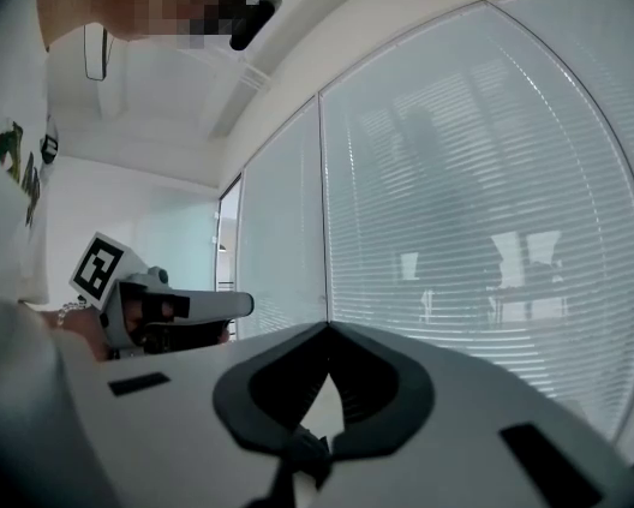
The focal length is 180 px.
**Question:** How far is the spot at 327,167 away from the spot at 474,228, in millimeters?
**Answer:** 718 millimeters

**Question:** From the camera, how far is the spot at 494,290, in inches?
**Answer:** 14.3 inches

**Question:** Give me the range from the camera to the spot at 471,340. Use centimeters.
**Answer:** 39.9 centimeters

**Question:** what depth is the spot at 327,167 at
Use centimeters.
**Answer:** 86.0 centimeters

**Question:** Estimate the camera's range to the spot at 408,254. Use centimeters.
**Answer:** 55.8 centimeters

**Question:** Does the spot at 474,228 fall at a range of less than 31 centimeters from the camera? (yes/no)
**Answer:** No

